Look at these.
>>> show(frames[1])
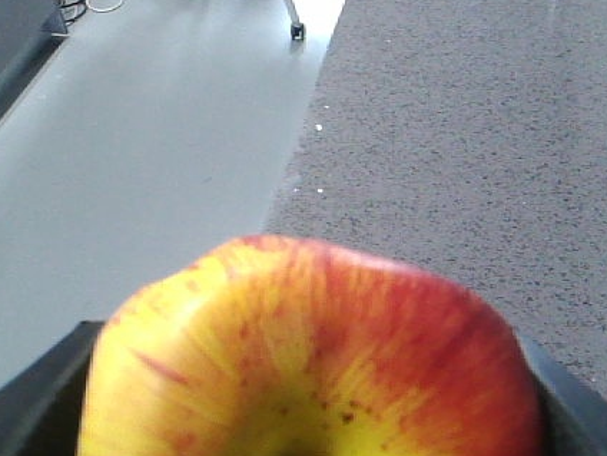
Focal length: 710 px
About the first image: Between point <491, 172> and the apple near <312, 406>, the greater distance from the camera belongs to point <491, 172>.
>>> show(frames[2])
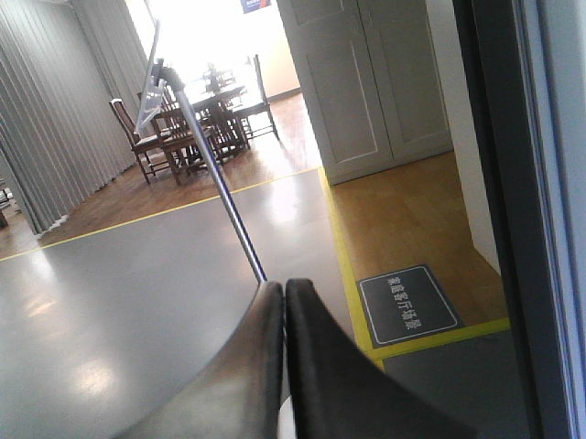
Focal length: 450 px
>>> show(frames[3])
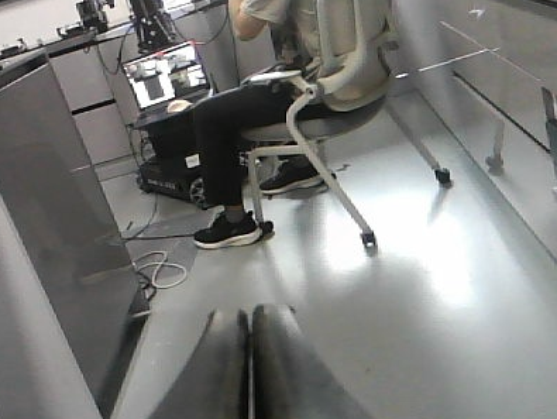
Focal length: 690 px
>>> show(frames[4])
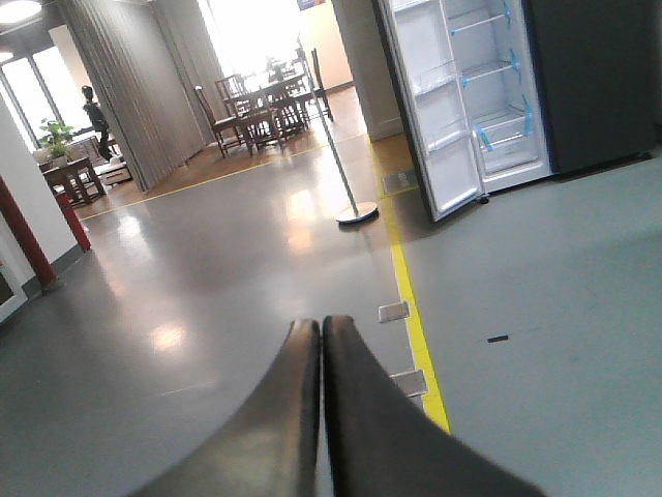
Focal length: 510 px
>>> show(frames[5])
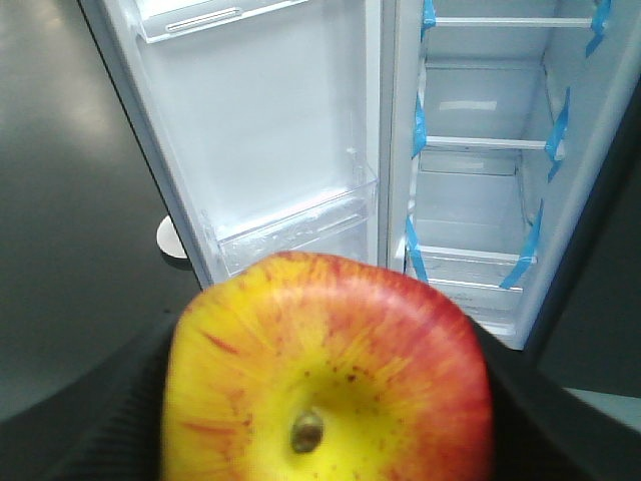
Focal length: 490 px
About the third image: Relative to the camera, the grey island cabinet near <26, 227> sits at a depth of 66 inches.
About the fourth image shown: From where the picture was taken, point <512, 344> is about 69 inches away.
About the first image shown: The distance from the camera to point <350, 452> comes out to 4 inches.
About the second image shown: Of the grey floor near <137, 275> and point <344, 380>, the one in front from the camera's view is point <344, 380>.
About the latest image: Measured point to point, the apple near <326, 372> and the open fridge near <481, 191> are 56 inches apart.
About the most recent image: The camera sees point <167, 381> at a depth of 4 inches.
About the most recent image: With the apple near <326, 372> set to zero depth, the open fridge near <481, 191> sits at 53 inches.
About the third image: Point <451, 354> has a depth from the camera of 60 inches.
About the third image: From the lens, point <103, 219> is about 87 inches away.
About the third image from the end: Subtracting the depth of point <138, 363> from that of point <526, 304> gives -20 inches.
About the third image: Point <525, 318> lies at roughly 61 inches from the camera.
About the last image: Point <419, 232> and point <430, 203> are 4 inches apart.
